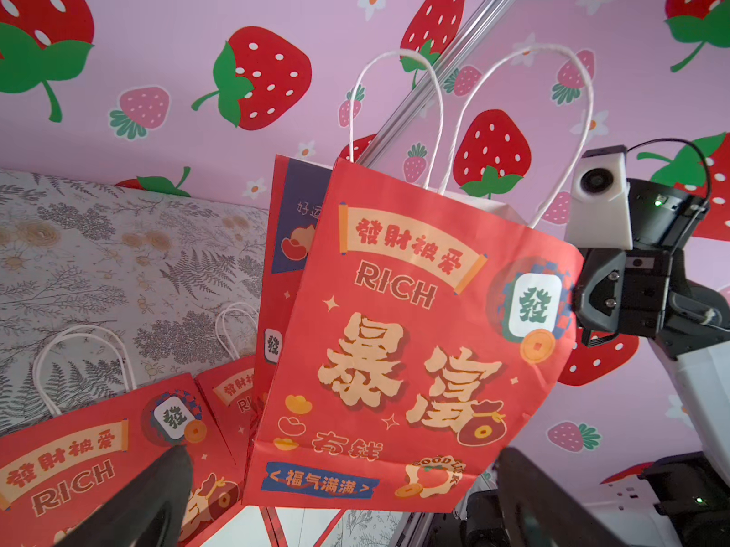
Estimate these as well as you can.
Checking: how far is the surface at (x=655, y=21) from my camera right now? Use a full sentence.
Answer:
Seen from the camera, the surface at (x=655, y=21) lies at a depth of 578 mm.
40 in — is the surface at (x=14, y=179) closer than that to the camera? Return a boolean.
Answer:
True
